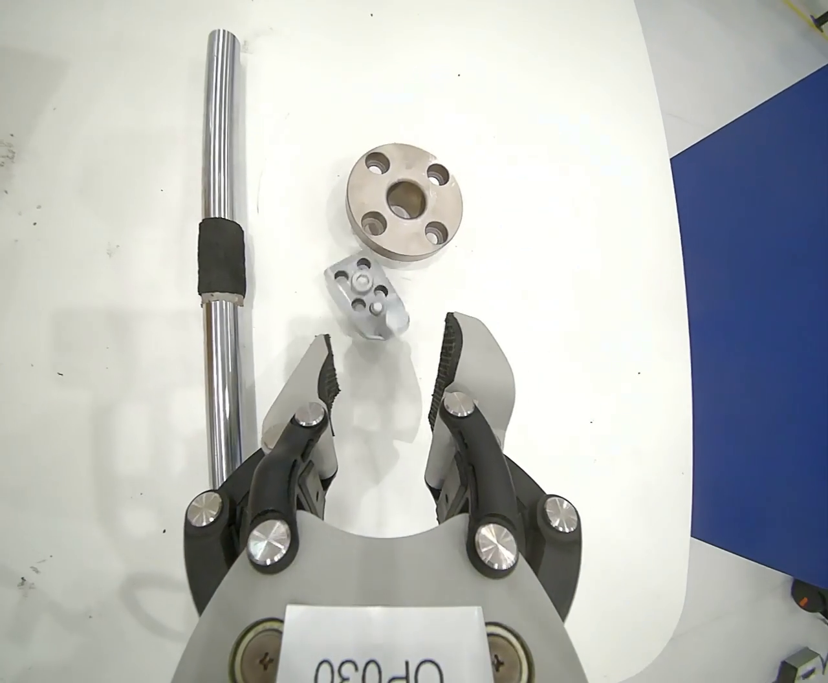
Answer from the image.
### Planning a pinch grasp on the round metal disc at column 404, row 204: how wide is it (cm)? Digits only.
5.7

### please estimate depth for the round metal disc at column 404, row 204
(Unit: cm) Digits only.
15.2

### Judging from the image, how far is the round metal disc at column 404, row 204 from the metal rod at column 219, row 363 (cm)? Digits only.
11.1

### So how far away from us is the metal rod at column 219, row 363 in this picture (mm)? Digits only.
133

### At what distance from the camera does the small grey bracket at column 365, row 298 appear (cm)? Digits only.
15.3

